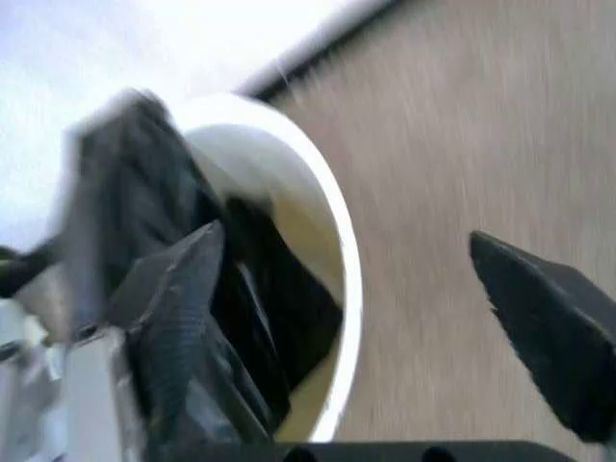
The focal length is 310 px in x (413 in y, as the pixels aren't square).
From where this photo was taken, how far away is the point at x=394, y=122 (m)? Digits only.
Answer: 0.531
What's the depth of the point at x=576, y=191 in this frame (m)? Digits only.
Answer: 0.435
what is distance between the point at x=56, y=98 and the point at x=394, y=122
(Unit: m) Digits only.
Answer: 0.510
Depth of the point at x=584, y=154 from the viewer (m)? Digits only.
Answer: 0.442
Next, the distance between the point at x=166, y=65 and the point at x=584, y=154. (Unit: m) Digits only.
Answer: 0.616
